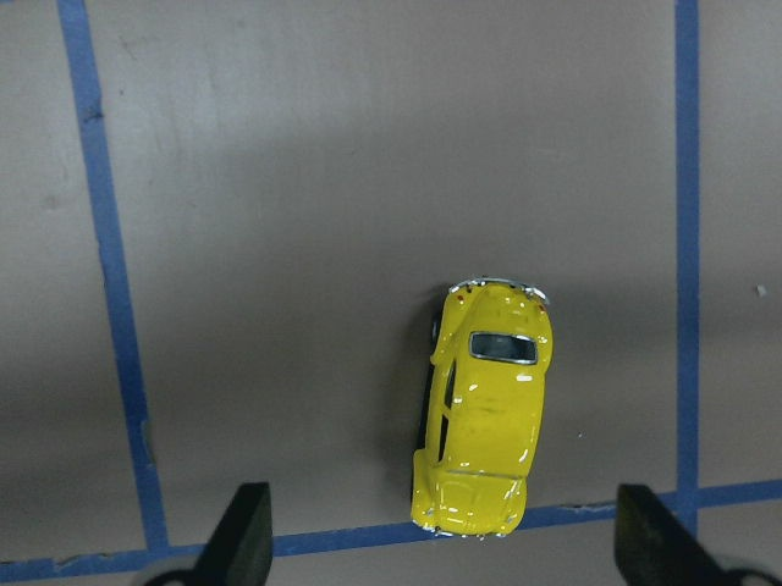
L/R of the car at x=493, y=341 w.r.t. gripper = right
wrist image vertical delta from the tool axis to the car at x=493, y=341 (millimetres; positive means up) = 36
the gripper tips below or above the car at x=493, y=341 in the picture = below
